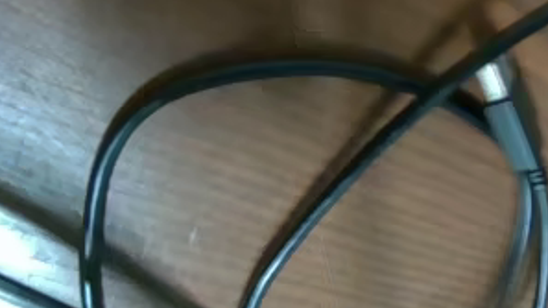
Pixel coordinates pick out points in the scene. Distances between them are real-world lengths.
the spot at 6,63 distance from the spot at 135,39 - 25mm.
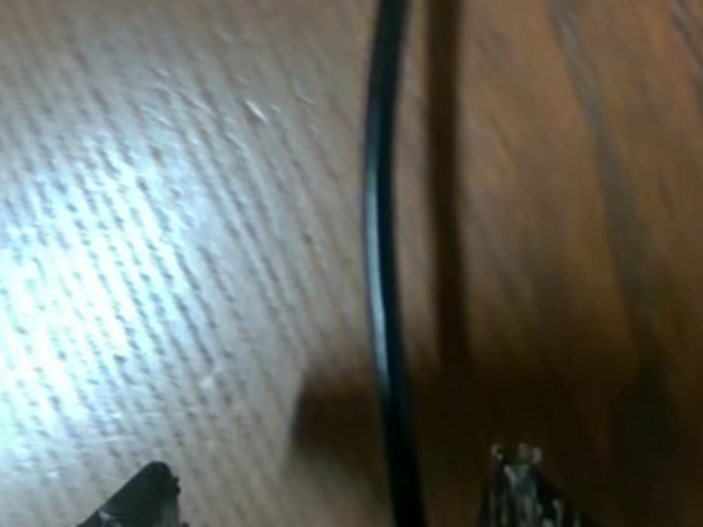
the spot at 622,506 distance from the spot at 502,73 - 69mm.
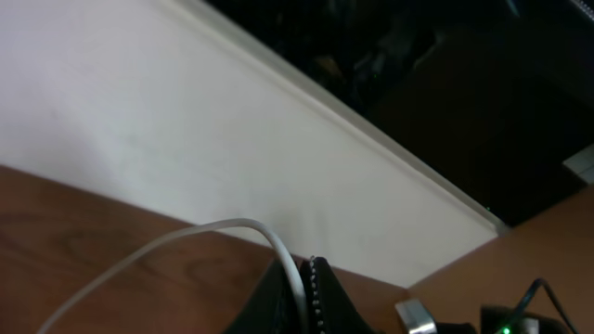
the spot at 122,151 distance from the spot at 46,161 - 118mm.
